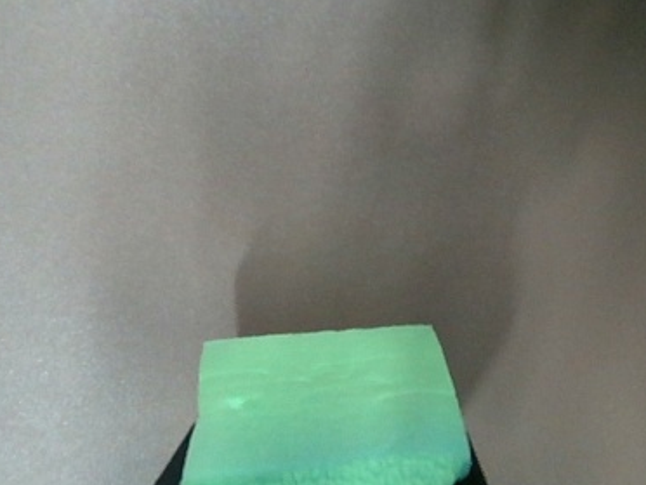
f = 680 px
| point (296, 272) depth from viewpoint | 19.6 cm |
| farther of point (158, 40) and the green block at (322, 471) | Point (158, 40) |
| 3D dist point (14, 388) to the green block at (322, 471) | 11.0 cm |
| est. distance point (580, 313) to point (158, 40) | 14.8 cm |
| point (615, 212) camera depth | 20.1 cm |
